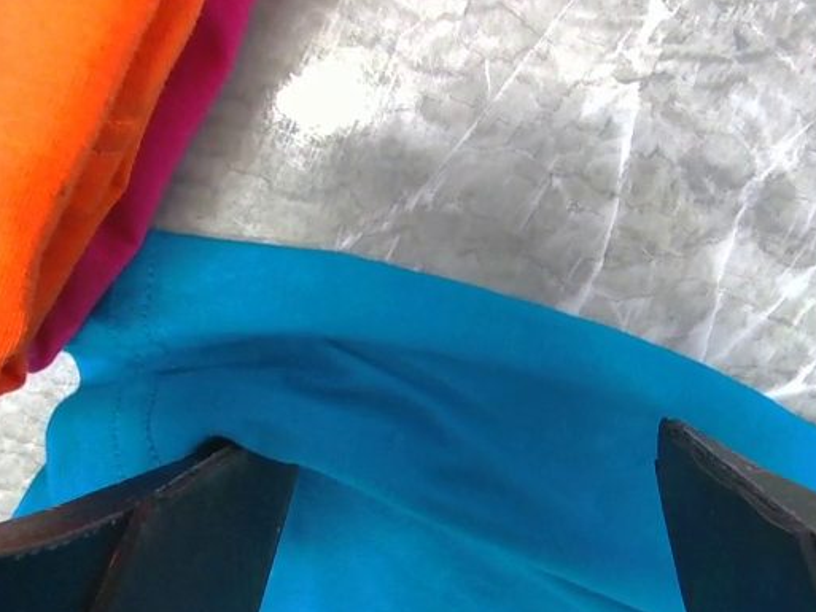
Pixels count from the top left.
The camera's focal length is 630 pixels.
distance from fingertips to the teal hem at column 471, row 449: 1.1 cm
